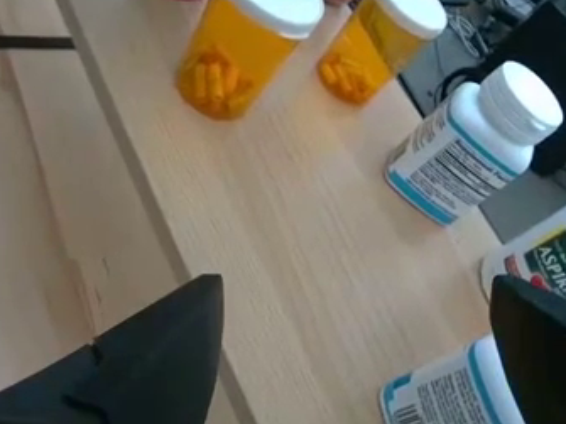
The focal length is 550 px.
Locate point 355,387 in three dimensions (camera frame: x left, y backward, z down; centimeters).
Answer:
(-2.9, -21.3, 6.8)

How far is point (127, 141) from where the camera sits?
0.749 ft

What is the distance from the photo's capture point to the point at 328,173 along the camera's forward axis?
0.899 ft

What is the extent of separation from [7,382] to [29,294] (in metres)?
0.050

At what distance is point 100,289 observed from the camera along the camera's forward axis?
343 mm

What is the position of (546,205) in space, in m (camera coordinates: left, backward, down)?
(-1.192, -2.408, -0.031)

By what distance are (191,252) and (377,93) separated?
181mm

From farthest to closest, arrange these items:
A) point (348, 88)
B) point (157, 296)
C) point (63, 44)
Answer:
point (63, 44), point (157, 296), point (348, 88)

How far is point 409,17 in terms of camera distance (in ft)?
0.882

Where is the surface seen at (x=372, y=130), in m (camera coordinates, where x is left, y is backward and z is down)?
(-0.052, -0.312, -0.047)

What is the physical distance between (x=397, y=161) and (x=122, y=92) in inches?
5.63

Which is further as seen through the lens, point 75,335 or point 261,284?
point 75,335

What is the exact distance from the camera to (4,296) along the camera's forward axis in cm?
31.4

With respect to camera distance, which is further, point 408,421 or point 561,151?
point 561,151

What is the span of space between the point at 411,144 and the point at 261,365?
14.8 cm

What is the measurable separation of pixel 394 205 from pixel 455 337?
7.3cm

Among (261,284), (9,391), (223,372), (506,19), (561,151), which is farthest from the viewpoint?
(506,19)

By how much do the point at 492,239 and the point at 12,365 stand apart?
274 millimetres

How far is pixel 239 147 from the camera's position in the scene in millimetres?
253

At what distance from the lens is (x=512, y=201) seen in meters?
2.280

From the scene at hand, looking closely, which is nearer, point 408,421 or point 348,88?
point 408,421

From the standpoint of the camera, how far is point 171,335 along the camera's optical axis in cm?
7.8

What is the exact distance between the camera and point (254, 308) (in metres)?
0.208
